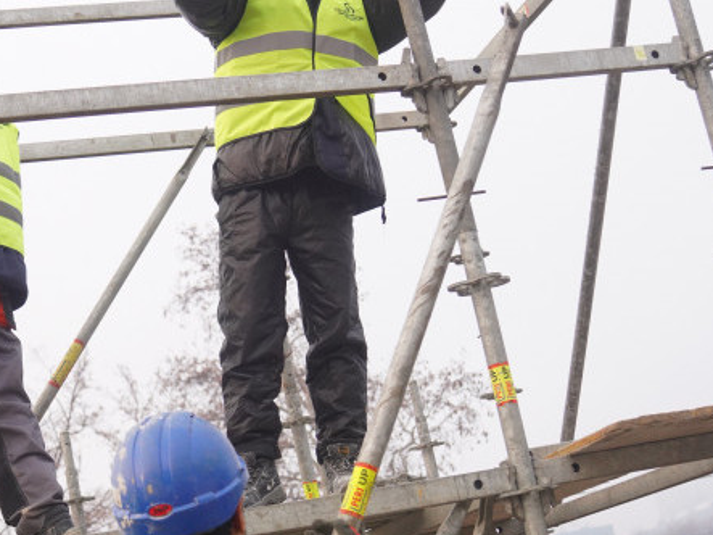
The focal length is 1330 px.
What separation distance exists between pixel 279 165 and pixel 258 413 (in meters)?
0.87

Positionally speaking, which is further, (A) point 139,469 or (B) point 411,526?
(B) point 411,526

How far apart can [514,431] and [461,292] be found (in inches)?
19.0

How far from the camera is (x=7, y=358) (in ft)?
16.3

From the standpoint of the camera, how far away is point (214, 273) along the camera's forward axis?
25261 mm

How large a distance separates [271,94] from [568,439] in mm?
2346

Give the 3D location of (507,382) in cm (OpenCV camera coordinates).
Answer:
(48, 37, 426)

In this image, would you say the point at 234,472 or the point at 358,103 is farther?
the point at 358,103

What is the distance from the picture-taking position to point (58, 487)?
4.80 metres

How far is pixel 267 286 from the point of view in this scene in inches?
187

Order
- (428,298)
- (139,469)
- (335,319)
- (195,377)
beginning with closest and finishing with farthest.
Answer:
(139,469)
(428,298)
(335,319)
(195,377)

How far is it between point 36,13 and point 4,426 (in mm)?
2400

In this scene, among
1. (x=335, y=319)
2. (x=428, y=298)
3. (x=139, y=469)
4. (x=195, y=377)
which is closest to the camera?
(x=139, y=469)

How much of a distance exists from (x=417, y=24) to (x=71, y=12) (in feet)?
8.31

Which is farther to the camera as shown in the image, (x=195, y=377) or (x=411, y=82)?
(x=195, y=377)

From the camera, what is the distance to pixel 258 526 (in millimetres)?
3941

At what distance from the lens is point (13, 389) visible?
494cm

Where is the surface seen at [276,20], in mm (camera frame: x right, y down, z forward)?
(-296, -914, 4952)

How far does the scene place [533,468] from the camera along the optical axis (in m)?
4.21

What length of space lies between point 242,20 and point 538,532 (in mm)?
2172

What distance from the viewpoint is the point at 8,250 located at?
16.5 ft

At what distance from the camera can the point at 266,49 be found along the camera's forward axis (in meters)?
4.93

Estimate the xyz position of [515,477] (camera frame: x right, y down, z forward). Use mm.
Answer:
(501, 661, 4182)
